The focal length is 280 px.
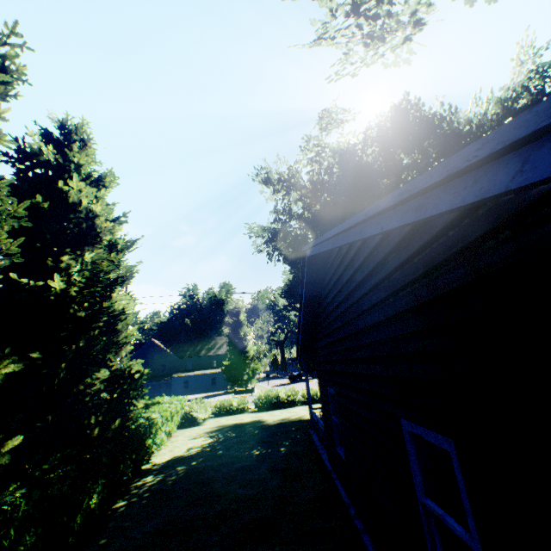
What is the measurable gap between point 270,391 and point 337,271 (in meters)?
20.9

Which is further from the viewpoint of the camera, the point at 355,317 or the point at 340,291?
the point at 340,291

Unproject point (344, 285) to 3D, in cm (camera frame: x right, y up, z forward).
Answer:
(131, -19, 521)

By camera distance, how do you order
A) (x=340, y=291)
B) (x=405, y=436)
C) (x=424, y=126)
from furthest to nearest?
1. (x=424, y=126)
2. (x=340, y=291)
3. (x=405, y=436)

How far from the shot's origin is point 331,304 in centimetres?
646

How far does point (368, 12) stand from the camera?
7289mm

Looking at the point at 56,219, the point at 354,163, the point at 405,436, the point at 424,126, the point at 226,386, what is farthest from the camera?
the point at 226,386

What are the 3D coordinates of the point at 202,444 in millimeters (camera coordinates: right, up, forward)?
(-3695, -8592, 13992)

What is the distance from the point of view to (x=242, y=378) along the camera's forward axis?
158 feet

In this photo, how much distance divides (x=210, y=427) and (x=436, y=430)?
18.7 m

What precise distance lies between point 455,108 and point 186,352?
2290 inches

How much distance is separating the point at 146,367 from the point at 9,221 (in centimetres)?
5772

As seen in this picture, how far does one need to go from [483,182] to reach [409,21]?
11.6 m

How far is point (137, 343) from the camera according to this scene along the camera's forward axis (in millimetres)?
61156

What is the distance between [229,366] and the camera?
48.6m

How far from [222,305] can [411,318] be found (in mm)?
73430

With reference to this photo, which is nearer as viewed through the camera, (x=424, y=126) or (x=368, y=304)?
(x=368, y=304)

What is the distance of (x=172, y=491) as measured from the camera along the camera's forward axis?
28.6 ft

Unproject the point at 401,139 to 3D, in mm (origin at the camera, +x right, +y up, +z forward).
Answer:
(8791, 9512, 19203)

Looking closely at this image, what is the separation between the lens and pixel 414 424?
296 cm

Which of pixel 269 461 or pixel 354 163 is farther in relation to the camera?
pixel 354 163

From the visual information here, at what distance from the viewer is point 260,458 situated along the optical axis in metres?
10.9

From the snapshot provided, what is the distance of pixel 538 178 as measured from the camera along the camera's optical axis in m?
0.90
